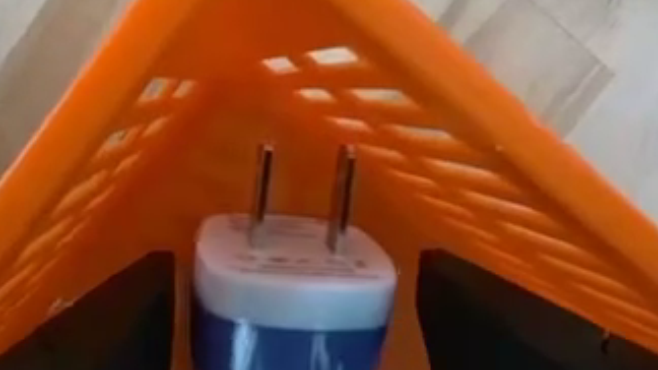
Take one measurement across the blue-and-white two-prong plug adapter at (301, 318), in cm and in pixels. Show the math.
True size ≈ 2.5 cm
Opposite edges: (191, 316), (388, 321)
Size in the image = √((388 - 191)² + (321 - 316)²) = 197 px
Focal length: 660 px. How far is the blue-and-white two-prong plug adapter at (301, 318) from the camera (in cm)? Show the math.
Distance from the camera = focal length × true size / size in the image = 660 × 2.5 / 197 = 8.4 cm
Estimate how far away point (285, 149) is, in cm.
11.2
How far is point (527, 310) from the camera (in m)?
0.081
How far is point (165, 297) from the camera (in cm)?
9.1
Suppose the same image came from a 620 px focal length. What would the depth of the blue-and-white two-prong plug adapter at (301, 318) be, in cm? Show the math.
Distance from the camera = focal length × true size / size in the image = 620 × 2.5 / 197 = 7.9 cm
